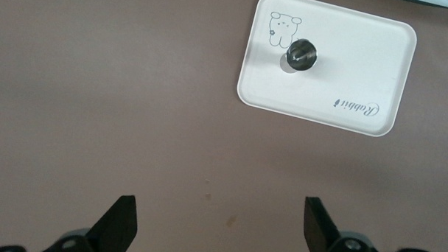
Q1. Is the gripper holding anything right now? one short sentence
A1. No, there's nothing between the fingers.

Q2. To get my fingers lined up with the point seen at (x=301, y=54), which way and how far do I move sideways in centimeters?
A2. Right by 10.5 cm

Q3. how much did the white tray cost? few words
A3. Can't tell from the photo.

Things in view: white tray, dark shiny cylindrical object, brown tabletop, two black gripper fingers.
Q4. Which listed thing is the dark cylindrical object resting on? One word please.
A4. Tray

